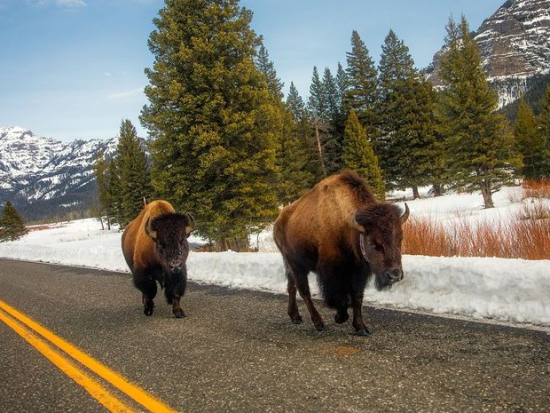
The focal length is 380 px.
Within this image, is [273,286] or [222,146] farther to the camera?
[222,146]

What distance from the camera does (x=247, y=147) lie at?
17033mm

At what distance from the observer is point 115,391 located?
3.78 m

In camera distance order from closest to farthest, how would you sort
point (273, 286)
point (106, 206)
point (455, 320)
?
point (455, 320), point (273, 286), point (106, 206)

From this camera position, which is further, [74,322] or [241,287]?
[241,287]

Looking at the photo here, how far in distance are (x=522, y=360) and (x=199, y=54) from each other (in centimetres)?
1594

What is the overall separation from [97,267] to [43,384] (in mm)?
12443

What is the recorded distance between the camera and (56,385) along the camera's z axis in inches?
163

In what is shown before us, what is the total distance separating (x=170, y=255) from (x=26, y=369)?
7.14ft

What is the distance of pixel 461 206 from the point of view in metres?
25.2

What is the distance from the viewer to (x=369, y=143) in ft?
118

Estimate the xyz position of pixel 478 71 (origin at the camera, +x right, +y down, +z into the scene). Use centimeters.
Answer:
(1365, -905, 2475)

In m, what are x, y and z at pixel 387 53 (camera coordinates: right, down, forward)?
(11.48, -15.58, 38.45)

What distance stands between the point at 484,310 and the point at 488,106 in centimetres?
2398

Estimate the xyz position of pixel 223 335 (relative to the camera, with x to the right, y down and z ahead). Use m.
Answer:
(-0.67, 1.72, 5.22)

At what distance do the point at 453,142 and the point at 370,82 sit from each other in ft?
55.0

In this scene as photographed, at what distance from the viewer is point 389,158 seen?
122ft

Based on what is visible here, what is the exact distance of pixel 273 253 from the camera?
9.54m

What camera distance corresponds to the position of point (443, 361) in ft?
11.6

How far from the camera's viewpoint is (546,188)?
19.4m

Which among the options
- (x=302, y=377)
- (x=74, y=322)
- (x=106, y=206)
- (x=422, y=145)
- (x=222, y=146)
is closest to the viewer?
(x=302, y=377)

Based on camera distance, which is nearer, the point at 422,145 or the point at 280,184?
the point at 280,184

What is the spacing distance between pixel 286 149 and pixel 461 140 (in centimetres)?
1467
